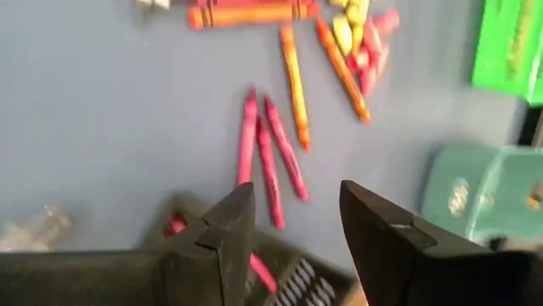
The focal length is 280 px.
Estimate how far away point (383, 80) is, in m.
0.238
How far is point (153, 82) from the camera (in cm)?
16.4
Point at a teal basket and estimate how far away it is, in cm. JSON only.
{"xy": [473, 217], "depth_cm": 24.4}
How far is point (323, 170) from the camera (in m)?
0.235
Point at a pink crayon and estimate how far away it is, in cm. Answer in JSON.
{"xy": [272, 113], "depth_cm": 19.5}
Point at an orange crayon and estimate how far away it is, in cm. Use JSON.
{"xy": [325, 33], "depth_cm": 19.7}
